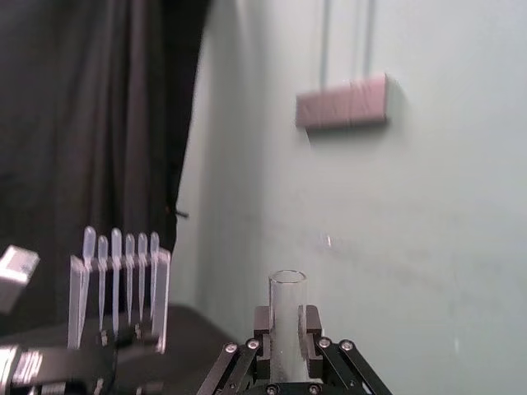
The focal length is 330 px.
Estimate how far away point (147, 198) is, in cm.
90.6
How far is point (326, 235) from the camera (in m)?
0.840
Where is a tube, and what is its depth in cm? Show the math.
Pixel: (284, 369)
Edge pixels: (270, 326), (305, 326)
Size in the image = 305 - 270 = 35 px
Actual size ≈ 1.6 cm
Distance from the camera = focal length × actual size / size in the image = 330 × 1.6 / 35 = 15.1 cm
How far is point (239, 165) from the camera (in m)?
1.137
